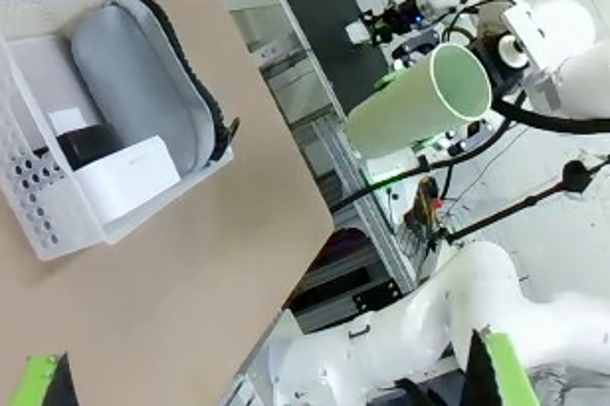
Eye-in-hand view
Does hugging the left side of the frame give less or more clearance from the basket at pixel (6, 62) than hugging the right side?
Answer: Less
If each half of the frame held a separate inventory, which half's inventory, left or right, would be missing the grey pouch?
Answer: Right
